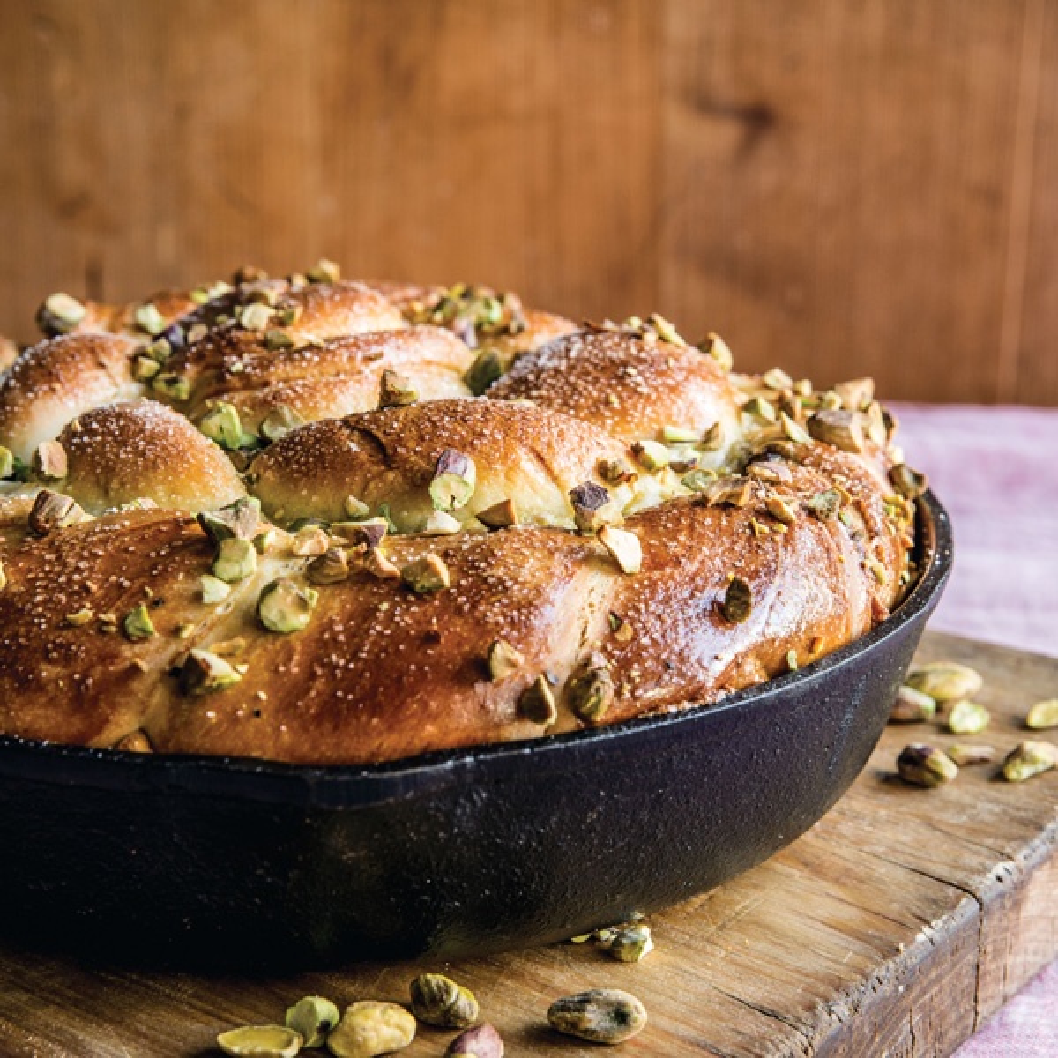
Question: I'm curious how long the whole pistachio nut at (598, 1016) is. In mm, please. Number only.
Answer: 18

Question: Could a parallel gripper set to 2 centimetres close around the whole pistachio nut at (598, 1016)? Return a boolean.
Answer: True

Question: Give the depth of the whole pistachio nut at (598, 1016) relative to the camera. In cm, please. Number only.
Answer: 46.0

